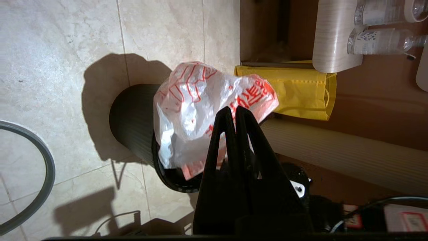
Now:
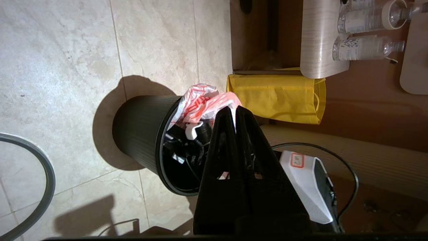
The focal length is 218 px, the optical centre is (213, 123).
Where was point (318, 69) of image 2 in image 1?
[332, 63]
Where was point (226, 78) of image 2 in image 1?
[233, 69]
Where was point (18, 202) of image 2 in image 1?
[16, 191]
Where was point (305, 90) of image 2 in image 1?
[316, 85]
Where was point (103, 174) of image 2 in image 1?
[104, 165]
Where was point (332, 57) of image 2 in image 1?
[346, 50]
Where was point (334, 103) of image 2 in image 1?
[343, 99]
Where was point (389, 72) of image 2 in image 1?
[405, 68]
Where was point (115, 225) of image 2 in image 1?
[115, 216]
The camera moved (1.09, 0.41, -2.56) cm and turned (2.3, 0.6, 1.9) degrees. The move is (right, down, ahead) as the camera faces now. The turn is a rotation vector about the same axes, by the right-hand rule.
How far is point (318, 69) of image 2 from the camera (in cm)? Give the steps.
In image 1: (332, 63)
Lens distortion: small
Without the rotation = (332, 63) rotated by (-2.3, -0.6, -1.9) degrees = (326, 69)
Parallax in x = 326 - 318 = 8 px, too small to triangulate
Depth ≈ 68.6 cm
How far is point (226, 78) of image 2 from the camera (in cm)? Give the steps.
In image 1: (233, 69)
Lens distortion: small
Without the rotation = (233, 69) rotated by (-2.3, -0.6, -1.9) degrees = (229, 78)
Parallax in x = 229 - 226 = 3 px, too small to triangulate
Depth ≈ 95.5 cm
